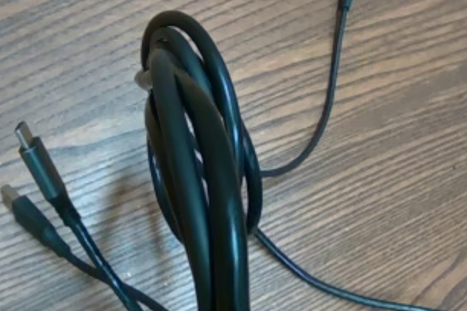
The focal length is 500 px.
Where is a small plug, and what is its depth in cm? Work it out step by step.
Location: (35, 154)
Opposite edges: (18, 123), (61, 204)
Span in the image = sqrt((61 - 18)^2 + (204 - 123)^2) = 92 px
Physical span ≈ 4.9 cm
Distance from the camera = focal length * physical span / span in the image = 500 * 4.9 / 92 = 26.6 cm
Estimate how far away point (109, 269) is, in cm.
25.5
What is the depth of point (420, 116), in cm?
32.8
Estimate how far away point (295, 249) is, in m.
0.284
